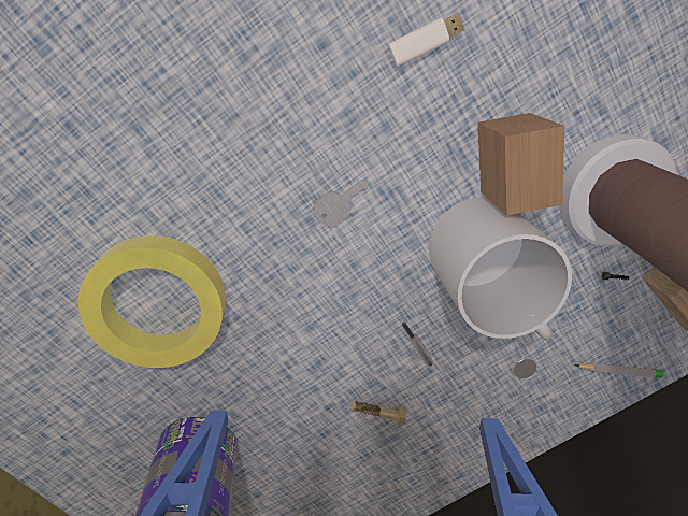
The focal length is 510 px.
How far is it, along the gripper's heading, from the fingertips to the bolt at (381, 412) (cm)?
About 22.4 centimeters.

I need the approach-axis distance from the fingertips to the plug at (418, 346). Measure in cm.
About 24.4 centimeters.

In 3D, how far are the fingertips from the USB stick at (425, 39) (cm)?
About 29.4 centimeters.

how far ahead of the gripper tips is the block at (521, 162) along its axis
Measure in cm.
About 23.8 centimeters.

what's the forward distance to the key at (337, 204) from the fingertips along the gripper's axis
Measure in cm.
About 26.4 centimeters.

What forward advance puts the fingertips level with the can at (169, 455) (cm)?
About 16.5 centimeters.

